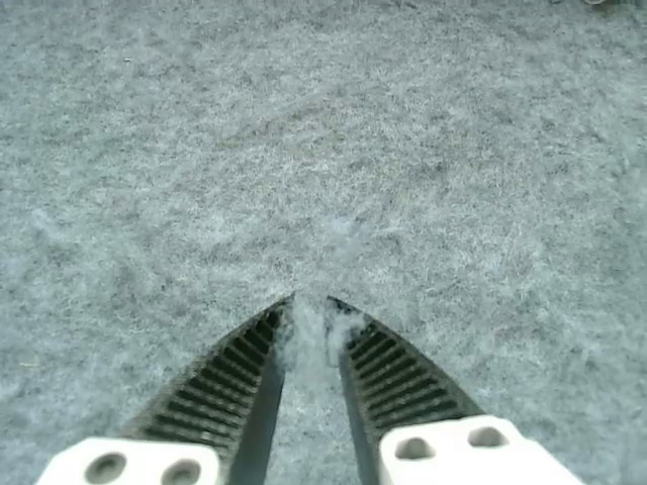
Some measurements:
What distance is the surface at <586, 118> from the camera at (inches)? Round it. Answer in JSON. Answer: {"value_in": 8}
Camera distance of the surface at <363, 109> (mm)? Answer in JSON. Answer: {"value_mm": 205}
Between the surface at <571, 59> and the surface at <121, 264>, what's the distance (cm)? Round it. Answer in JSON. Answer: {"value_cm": 23}
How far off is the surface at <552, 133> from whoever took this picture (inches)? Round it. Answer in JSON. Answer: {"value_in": 8}
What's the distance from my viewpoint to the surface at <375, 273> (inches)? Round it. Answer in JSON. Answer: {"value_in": 7}
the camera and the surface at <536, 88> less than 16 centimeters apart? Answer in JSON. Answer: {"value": false}
